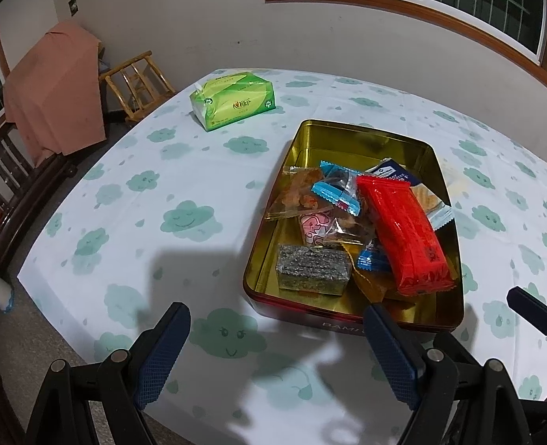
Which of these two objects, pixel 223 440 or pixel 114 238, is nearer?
pixel 223 440

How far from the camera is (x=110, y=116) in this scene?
6.266ft

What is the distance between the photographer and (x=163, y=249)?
0.25 m

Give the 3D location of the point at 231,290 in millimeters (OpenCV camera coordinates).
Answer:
(-39, 62, 215)

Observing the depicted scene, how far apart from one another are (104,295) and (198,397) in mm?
156

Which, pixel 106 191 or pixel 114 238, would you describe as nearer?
pixel 114 238

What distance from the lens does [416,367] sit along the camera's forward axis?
0.191 ft

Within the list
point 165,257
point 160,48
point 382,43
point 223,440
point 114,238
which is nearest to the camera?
point 223,440

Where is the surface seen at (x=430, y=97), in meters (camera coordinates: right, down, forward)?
(0.772, -0.639, 0.904)

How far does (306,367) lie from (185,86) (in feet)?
5.75

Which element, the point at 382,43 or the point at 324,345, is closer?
the point at 324,345

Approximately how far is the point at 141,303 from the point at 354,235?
21.4 cm

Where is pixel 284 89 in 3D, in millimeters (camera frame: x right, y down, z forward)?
(24, -292, 475)

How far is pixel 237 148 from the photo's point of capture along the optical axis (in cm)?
34.5

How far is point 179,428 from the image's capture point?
0.450 feet

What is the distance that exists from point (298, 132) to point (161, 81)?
161.7 cm

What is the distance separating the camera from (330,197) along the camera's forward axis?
0.631 ft

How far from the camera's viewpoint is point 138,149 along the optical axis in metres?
0.39

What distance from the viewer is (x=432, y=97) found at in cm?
89.9

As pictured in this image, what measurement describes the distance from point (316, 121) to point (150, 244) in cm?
25.1

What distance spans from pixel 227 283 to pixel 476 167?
43.1 centimetres

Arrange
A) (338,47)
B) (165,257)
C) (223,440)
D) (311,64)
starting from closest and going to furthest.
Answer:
(223,440)
(165,257)
(338,47)
(311,64)

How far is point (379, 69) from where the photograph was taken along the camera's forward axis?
93.2 cm
